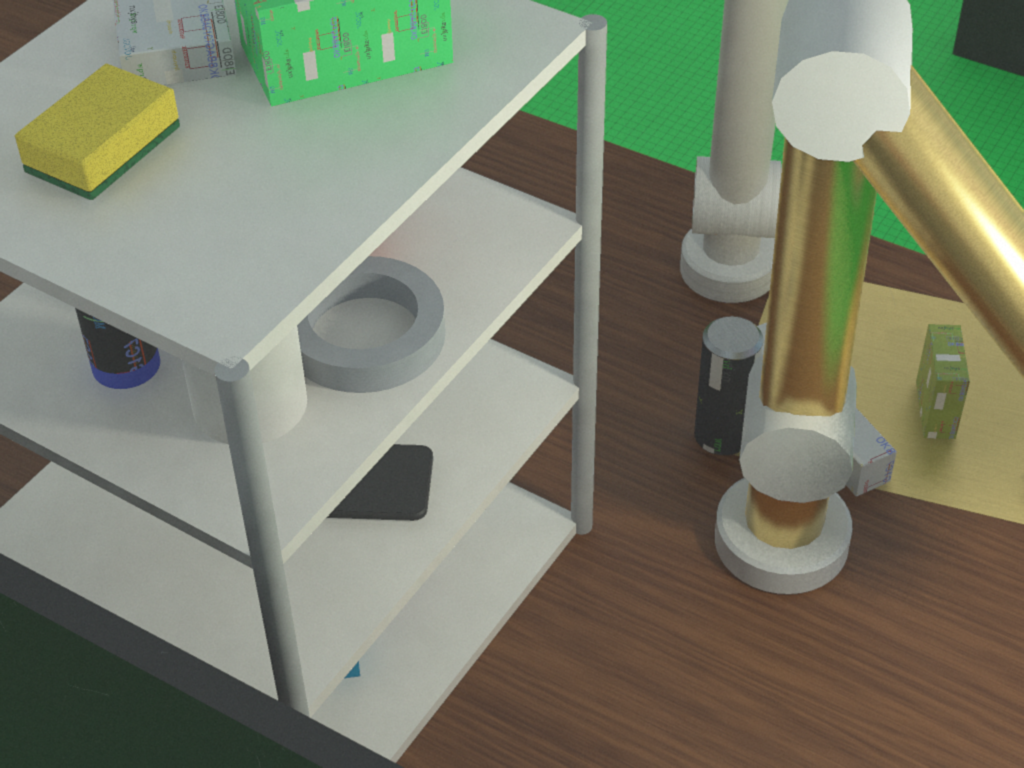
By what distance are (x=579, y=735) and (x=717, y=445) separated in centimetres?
32.6

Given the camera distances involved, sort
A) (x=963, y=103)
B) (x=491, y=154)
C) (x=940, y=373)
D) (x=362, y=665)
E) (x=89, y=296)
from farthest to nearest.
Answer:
(x=963, y=103) > (x=491, y=154) > (x=940, y=373) > (x=362, y=665) > (x=89, y=296)

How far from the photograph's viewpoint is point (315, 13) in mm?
1090

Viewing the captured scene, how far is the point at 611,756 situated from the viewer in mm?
1405

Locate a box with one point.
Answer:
(174,39)

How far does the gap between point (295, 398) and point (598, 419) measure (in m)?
0.551

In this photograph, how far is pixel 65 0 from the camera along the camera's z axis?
2.156 meters

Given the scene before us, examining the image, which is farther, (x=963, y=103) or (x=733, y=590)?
(x=963, y=103)

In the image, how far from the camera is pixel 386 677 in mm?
1445

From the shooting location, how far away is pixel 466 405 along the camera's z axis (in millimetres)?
1418

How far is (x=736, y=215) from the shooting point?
5.565ft

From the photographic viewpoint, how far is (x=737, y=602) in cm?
150.8

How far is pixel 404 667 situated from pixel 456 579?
3.91 inches

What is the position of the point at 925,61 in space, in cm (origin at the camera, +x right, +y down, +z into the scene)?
(72.7, -56.7, 309.8)

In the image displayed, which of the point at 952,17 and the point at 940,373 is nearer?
the point at 940,373

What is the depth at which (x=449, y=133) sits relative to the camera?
110.5cm

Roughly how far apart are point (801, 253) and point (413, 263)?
0.280m

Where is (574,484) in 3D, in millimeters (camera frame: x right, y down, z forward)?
(54, 87, 1519)
